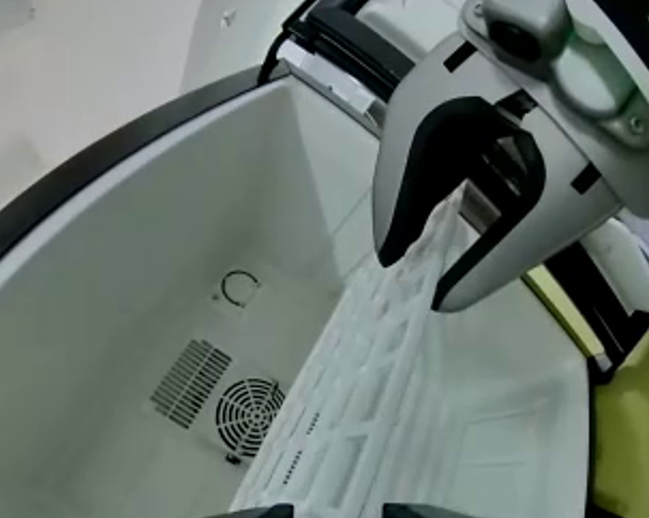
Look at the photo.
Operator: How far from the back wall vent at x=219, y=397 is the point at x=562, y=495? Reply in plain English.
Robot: The vector from the point at x=562, y=495 to the back wall vent at x=219, y=397 has a length of 35 cm.
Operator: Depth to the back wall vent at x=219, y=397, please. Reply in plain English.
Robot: The back wall vent at x=219, y=397 is at a depth of 30 cm.
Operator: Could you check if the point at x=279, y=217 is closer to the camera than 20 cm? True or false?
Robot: false
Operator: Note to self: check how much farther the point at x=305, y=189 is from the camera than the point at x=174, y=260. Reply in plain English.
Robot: The point at x=305, y=189 is farther from the camera than the point at x=174, y=260 by 6 cm.
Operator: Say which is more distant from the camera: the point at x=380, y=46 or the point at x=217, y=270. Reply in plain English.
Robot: In terms of distance to the camera, between the point at x=380, y=46 and the point at x=217, y=270 the larger belongs to the point at x=217, y=270.
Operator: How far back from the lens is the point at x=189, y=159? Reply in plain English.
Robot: The point at x=189, y=159 sits 20 cm from the camera.
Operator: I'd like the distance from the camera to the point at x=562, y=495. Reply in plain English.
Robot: Seen from the camera, the point at x=562, y=495 lies at a depth of 20 cm.
